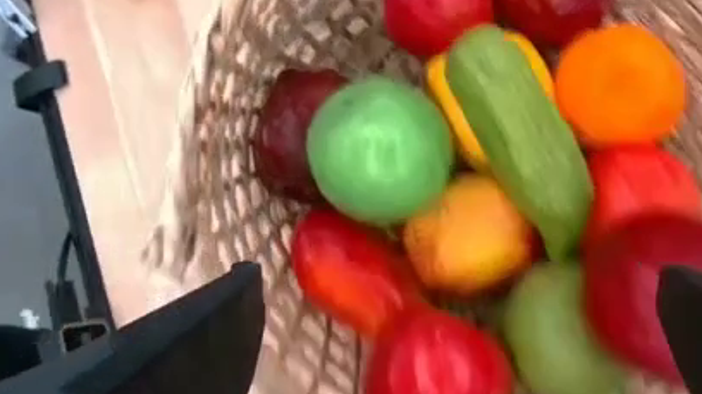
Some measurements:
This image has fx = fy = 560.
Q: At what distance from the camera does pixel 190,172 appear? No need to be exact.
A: roughly 20 cm
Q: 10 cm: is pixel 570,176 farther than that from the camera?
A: yep
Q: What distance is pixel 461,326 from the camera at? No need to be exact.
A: roughly 28 cm
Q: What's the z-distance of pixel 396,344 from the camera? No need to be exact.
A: roughly 28 cm
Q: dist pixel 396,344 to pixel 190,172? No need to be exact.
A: roughly 14 cm
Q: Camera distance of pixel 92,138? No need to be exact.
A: roughly 53 cm
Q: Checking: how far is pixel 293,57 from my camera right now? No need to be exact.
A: roughly 40 cm
